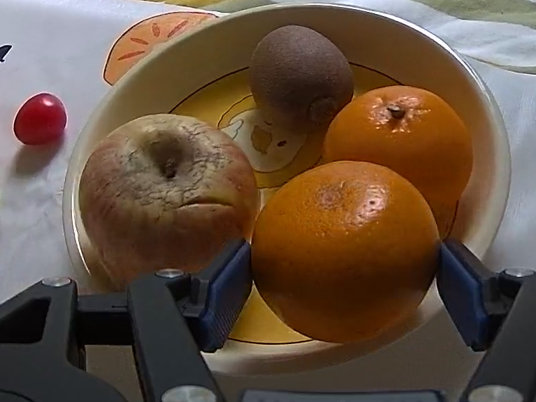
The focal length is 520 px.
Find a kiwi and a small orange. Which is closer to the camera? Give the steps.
Kiwi: pixel (299, 75), depth ≈ 24.4 cm
Small orange: pixel (346, 239), depth ≈ 12.2 cm
Compare the depths: 12.2 < 24.4
Answer: small orange
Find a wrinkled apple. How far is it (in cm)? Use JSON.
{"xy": [167, 189], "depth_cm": 17.4}
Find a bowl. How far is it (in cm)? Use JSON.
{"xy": [194, 75], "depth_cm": 28.4}
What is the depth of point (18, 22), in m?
0.382
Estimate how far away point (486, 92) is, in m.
0.229
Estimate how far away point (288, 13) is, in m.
0.285
